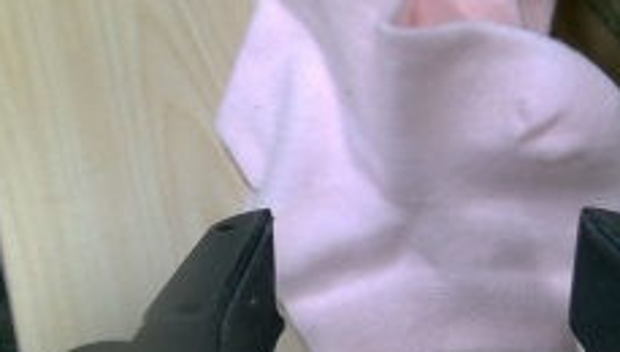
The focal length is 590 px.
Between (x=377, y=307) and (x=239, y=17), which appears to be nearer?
(x=377, y=307)

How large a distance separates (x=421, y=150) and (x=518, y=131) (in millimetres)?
27

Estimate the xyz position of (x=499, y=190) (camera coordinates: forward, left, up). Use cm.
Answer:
(11.4, -3.8, -0.3)

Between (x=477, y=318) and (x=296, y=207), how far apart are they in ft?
0.168

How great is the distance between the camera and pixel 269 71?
0.572ft

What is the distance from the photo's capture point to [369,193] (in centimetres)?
14.0

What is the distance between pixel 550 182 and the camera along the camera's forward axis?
0.107 metres

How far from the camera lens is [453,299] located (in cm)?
13.6

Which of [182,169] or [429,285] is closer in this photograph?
[429,285]

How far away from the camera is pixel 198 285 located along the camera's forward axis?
0.079 metres

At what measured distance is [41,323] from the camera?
0.186 metres

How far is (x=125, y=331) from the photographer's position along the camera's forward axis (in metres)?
0.176

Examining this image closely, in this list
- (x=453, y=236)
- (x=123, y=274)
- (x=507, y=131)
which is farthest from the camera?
(x=123, y=274)

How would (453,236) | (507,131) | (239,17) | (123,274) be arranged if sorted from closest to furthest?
1. (507,131)
2. (453,236)
3. (123,274)
4. (239,17)

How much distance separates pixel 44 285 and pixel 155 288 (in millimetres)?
39

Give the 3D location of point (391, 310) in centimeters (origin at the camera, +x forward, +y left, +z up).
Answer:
(14.0, -2.0, -3.3)

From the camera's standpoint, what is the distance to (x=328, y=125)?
15.3 centimetres

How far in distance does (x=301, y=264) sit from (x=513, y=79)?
6.6cm

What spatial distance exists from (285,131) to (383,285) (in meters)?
0.049

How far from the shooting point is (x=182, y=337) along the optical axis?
0.229ft

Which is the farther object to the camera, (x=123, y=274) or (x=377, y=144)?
(x=123, y=274)

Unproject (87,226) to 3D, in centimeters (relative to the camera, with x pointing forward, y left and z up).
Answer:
(19.3, 6.9, -1.6)
